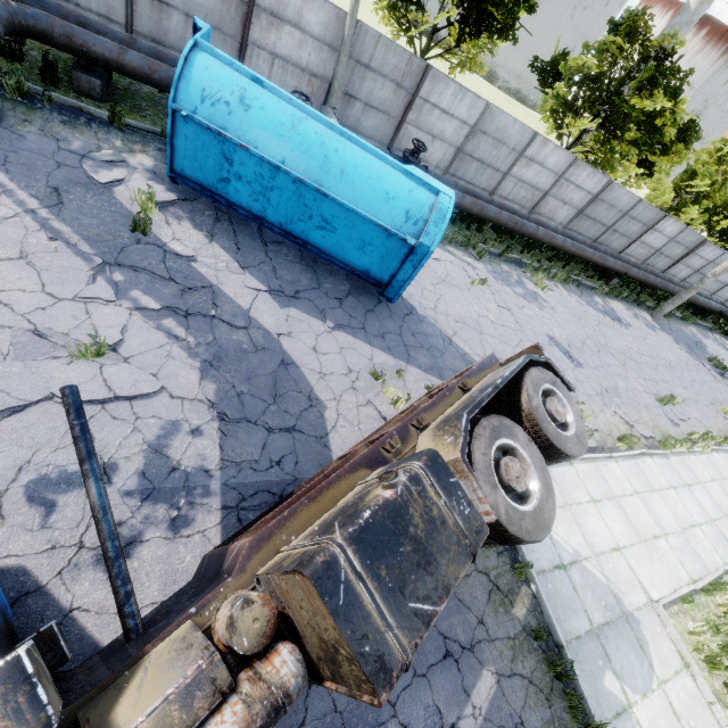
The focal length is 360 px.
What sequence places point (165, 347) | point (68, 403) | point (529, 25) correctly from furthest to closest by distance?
point (529, 25) > point (165, 347) > point (68, 403)

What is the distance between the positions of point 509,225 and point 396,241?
9.73m

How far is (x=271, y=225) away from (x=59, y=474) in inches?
231

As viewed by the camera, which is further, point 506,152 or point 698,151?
point 698,151

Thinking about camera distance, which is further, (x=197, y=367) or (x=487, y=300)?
(x=487, y=300)

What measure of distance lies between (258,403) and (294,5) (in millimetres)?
11945

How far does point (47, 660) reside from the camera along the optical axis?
9.44 ft

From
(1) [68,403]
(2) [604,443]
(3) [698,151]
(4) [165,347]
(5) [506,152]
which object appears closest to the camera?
(1) [68,403]

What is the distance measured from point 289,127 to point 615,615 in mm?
10914

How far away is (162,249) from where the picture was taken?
702 cm

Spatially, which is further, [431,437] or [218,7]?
[218,7]

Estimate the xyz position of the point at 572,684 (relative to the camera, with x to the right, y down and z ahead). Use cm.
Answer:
(316, 485, 551)

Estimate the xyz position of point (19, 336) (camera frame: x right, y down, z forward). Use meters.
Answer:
(-4.60, -0.37, 4.87)

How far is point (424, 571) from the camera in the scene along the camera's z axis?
2324 millimetres

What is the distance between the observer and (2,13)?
7.26m

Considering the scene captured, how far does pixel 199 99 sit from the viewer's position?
6.54 metres

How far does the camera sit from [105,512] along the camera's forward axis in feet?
9.09

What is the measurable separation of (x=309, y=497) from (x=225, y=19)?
13.7 metres

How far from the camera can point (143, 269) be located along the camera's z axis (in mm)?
6480

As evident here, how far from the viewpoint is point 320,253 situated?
816 cm

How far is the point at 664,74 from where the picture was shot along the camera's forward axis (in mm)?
16203

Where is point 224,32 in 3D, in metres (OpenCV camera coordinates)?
(-4.07, -9.68, 10.62)

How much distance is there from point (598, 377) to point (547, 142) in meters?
10.6
